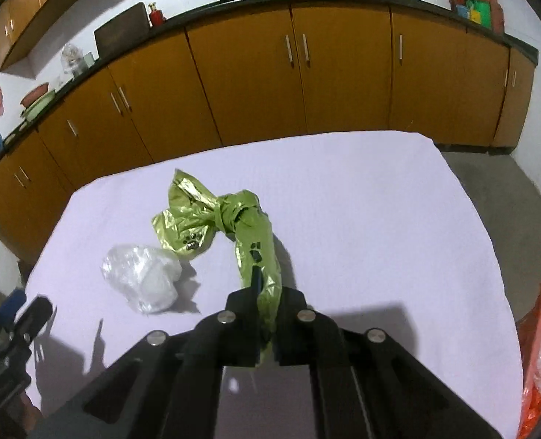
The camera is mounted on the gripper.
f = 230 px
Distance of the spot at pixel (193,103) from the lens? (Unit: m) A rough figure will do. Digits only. 0.81
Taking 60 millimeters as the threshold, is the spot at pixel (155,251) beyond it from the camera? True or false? True.
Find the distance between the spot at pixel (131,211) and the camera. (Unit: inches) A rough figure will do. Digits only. 10
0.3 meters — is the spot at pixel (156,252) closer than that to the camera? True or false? True.
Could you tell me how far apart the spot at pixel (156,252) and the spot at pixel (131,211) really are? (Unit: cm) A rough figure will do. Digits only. 14
